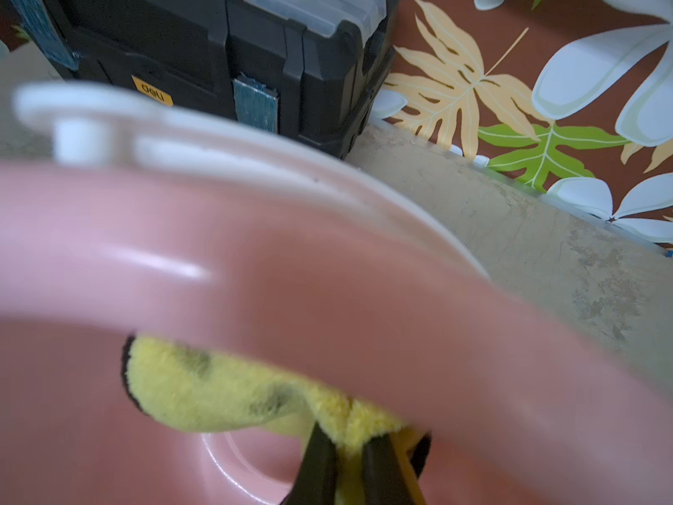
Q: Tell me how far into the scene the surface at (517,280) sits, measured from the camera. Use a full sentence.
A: Seen from the camera, the surface at (517,280) lies at a depth of 37.6 cm.
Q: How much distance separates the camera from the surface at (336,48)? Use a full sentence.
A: The distance from the camera to the surface at (336,48) is 23.1 cm.
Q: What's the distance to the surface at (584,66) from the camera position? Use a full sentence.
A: The distance between the lens and the surface at (584,66) is 33.8 cm.
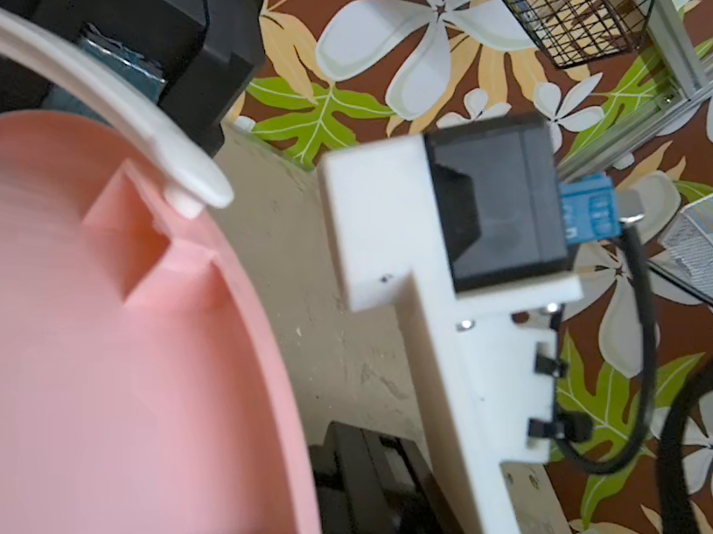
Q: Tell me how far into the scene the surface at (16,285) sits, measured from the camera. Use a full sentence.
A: Seen from the camera, the surface at (16,285) lies at a depth of 8.1 cm.
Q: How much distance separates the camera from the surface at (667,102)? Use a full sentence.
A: The distance from the camera to the surface at (667,102) is 83.9 cm.
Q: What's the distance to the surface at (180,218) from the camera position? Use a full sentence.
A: The distance between the lens and the surface at (180,218) is 9.4 cm.
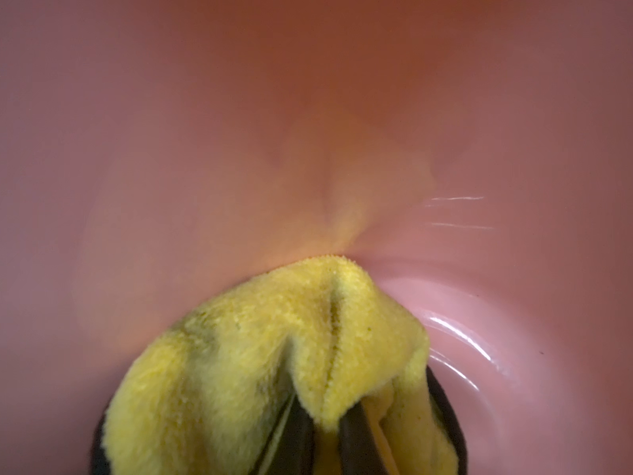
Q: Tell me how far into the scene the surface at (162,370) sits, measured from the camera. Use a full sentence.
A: Seen from the camera, the surface at (162,370) lies at a depth of 8.7 cm.
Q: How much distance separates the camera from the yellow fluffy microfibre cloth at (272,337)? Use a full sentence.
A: The distance from the camera to the yellow fluffy microfibre cloth at (272,337) is 9.0 cm.
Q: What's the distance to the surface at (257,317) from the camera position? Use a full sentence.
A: The distance between the lens and the surface at (257,317) is 9.5 cm.
